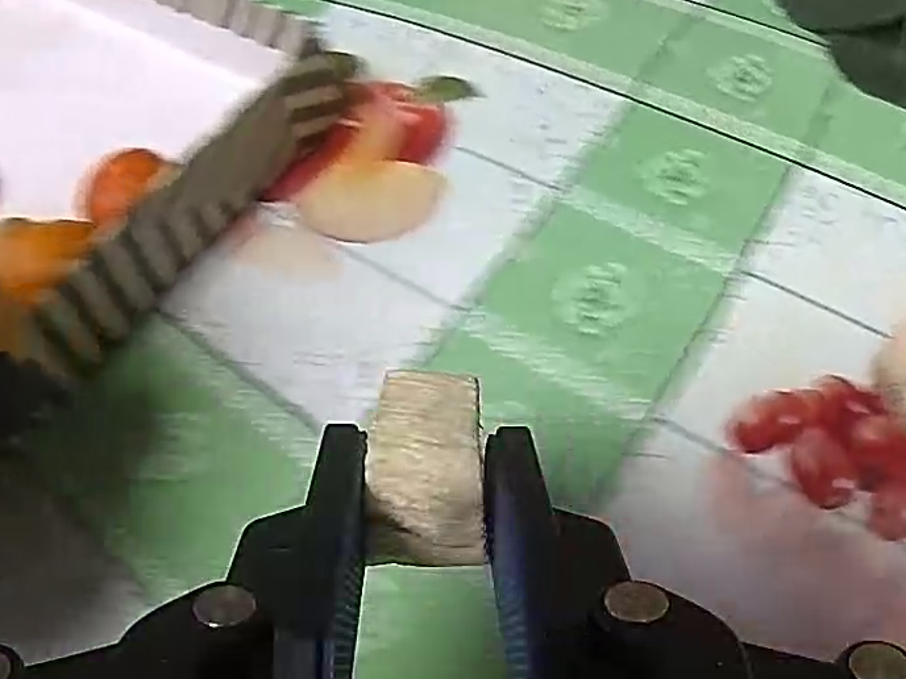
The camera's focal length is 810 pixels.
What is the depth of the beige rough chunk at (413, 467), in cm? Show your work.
Physical size: about 1.6 cm
Edges: (366, 469), (480, 466)
Size in the image = sqrt((480 - 366)^2 + (469 - 466)^2) = 114 px
Depth = focal length * physical size / size in the image = 810 * 1.6 / 114 = 11.4 cm
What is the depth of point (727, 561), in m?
0.155
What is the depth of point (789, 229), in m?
0.207
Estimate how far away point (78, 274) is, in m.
0.197
